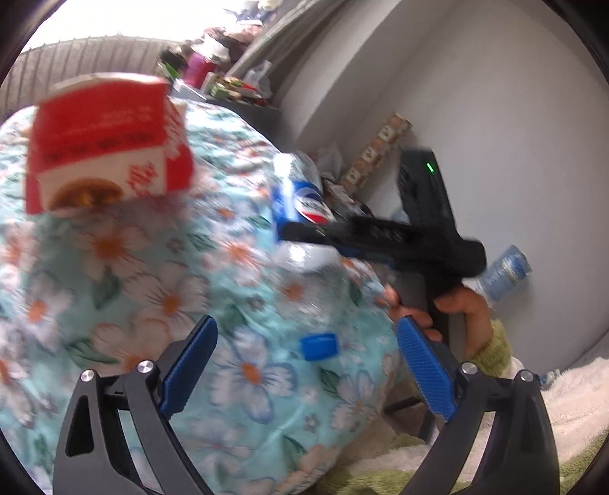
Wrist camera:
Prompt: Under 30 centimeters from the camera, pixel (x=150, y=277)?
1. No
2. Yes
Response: 2. Yes

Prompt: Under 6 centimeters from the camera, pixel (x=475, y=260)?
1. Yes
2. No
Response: 2. No

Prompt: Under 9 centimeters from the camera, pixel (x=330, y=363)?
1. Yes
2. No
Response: 2. No

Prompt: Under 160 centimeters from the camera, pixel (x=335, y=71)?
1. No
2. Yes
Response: 2. Yes

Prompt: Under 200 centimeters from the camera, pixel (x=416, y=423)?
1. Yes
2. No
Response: 1. Yes

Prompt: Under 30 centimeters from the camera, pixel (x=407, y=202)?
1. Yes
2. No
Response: 1. Yes

